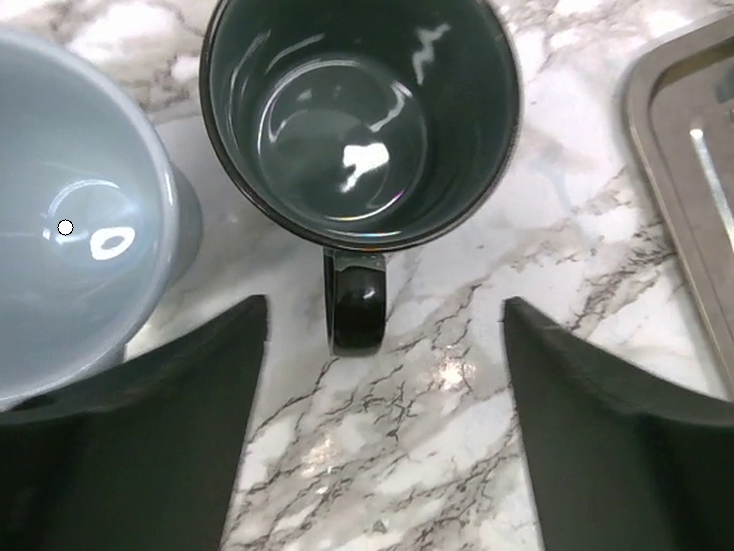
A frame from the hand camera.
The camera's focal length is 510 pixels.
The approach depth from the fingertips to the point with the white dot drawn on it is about 48 millimeters.
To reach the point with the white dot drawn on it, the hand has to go left.
